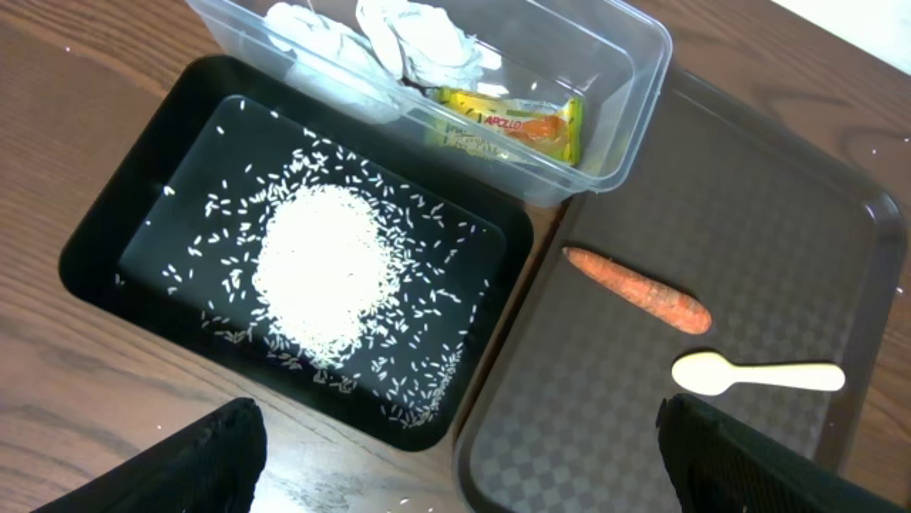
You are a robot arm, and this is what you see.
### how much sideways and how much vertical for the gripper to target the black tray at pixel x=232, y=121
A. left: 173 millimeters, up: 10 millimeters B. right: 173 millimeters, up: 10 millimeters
A

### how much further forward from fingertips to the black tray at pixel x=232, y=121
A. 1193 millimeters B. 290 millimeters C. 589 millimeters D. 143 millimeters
B

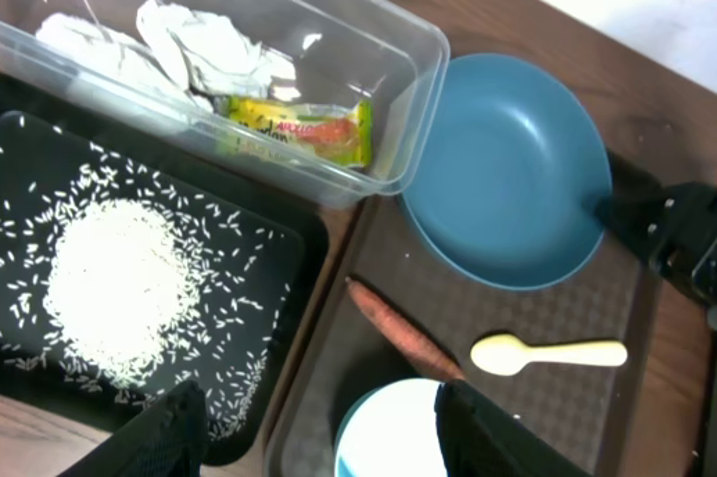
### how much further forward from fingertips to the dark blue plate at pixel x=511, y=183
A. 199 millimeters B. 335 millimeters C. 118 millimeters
B

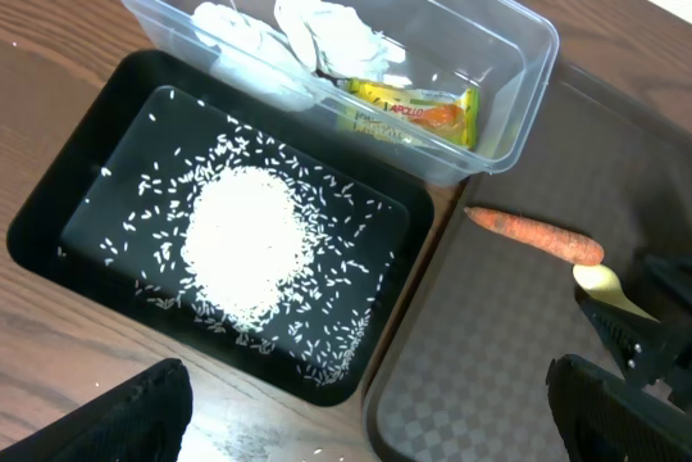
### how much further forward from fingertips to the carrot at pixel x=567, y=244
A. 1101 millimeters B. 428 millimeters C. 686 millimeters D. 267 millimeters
D

